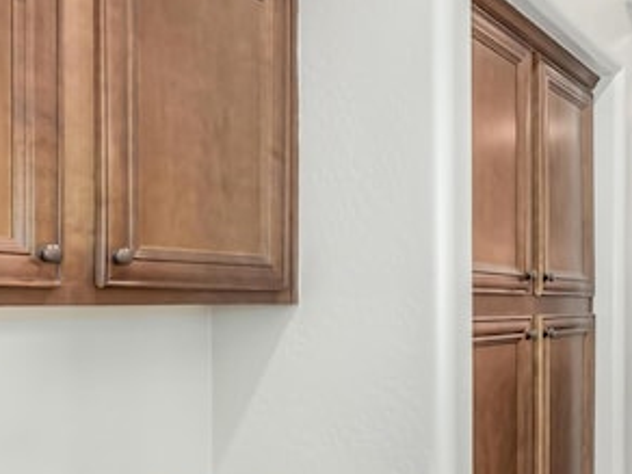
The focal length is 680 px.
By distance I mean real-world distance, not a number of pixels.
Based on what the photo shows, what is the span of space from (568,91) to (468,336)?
110 cm

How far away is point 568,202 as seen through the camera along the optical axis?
2152 mm

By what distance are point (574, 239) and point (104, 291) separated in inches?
59.0

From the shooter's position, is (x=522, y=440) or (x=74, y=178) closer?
(x=74, y=178)

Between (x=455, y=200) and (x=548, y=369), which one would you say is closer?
(x=455, y=200)

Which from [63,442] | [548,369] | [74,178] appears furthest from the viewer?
[548,369]

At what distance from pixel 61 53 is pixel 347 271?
0.69 metres

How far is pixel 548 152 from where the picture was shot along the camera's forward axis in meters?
2.04

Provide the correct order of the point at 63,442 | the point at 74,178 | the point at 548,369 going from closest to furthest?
the point at 74,178
the point at 63,442
the point at 548,369

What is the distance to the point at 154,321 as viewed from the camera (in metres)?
1.79

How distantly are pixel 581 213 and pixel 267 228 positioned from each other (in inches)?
46.5

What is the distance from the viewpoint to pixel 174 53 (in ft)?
4.93

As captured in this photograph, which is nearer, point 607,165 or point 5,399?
point 5,399

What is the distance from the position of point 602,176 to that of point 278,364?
1369mm

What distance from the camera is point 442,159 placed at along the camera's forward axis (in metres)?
1.46

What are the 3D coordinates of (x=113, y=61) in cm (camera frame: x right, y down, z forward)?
(-36, -32, 139)

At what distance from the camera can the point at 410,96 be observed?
1515mm

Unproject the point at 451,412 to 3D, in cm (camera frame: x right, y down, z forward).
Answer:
(29, 38, 142)

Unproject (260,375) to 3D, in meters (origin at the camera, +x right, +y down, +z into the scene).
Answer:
(-0.13, 0.35, 1.76)

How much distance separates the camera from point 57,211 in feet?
4.29

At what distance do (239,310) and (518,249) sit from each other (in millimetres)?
787

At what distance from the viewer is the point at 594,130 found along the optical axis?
2.35 meters

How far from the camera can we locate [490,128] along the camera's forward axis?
5.94 feet
